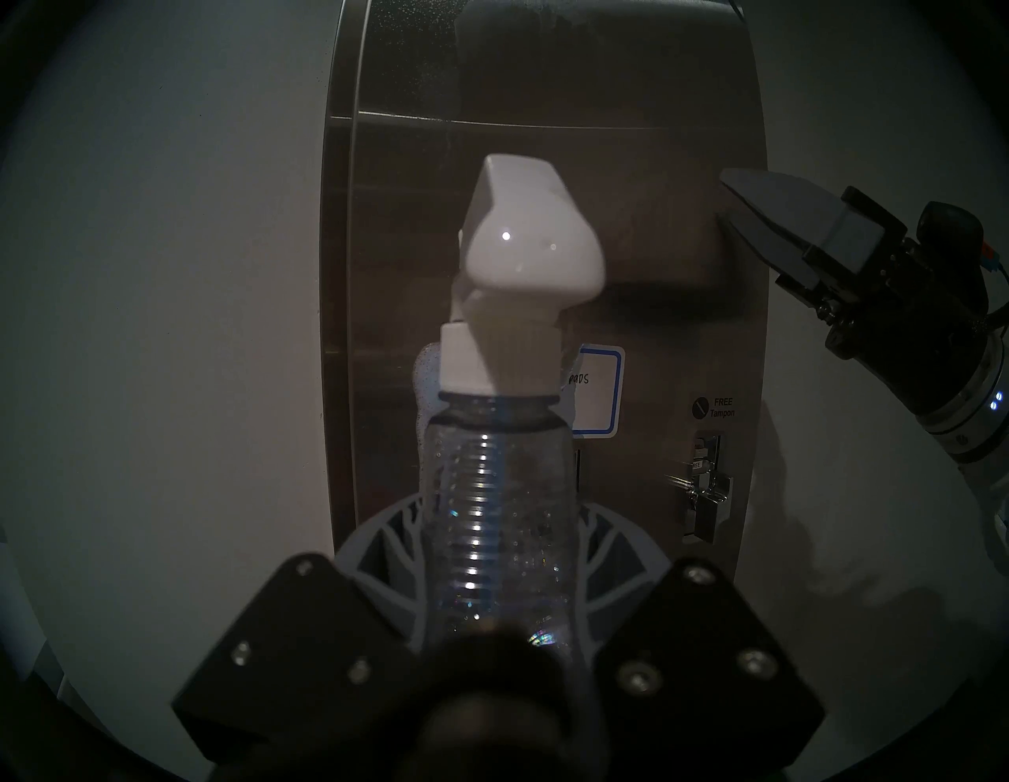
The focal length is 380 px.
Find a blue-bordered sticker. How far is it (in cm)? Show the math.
Location: (598, 390)
Edges: (590, 438), (599, 345)
Size in pixels = sqrt((599 - 590)^2 + (438 - 345)^2) = 93 px
Physical size ≈ 5.9 cm
Depth = focal length * physical size / size in pixels = 380 * 5.9 / 93 = 24.1 cm
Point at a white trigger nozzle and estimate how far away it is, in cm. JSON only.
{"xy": [523, 235], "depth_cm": 8.1}
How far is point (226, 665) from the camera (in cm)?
5.2
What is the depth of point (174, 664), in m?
0.215
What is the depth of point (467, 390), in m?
0.095
